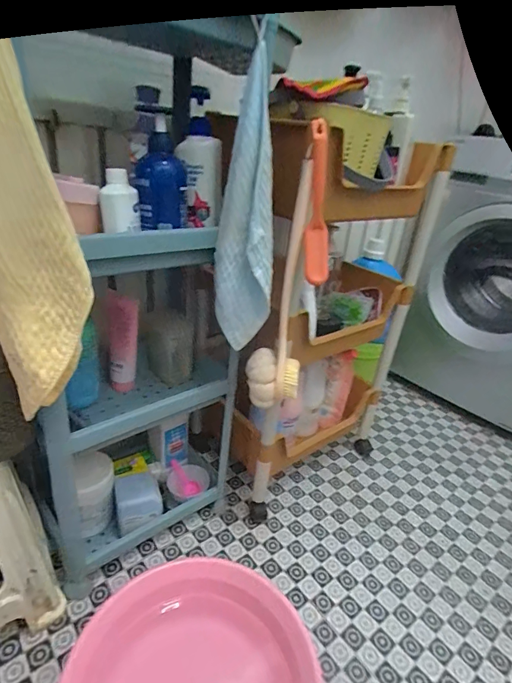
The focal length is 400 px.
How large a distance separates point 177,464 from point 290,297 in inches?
21.41

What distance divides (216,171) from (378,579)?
2.816ft

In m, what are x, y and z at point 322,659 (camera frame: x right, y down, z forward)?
(0.115, 0.554, 0.690)

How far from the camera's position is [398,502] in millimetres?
1032

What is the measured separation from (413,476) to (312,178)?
2.951 ft

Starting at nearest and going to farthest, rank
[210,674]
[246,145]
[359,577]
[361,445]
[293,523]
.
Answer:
[246,145] → [210,674] → [359,577] → [293,523] → [361,445]

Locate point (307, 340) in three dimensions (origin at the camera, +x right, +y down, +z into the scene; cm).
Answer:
(10.3, -0.3, 78.5)

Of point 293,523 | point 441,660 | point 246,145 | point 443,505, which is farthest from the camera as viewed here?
point 443,505

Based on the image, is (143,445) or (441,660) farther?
(143,445)

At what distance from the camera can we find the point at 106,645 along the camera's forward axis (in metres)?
0.64

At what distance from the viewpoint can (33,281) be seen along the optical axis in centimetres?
42.6

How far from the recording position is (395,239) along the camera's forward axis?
140.7 centimetres

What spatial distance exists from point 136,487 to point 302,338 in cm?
46.3

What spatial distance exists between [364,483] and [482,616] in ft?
1.20

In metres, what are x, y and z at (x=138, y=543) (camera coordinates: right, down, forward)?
(-0.241, 0.415, 0.813)

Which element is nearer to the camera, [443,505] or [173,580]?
[173,580]

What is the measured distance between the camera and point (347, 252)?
1.33 meters

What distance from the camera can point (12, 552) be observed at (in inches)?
24.14

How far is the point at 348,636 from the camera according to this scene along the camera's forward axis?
72.9 cm

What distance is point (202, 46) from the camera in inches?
28.02

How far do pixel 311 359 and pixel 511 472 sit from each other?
2.609ft

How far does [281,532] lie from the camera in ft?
2.98

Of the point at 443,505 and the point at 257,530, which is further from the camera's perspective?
the point at 443,505
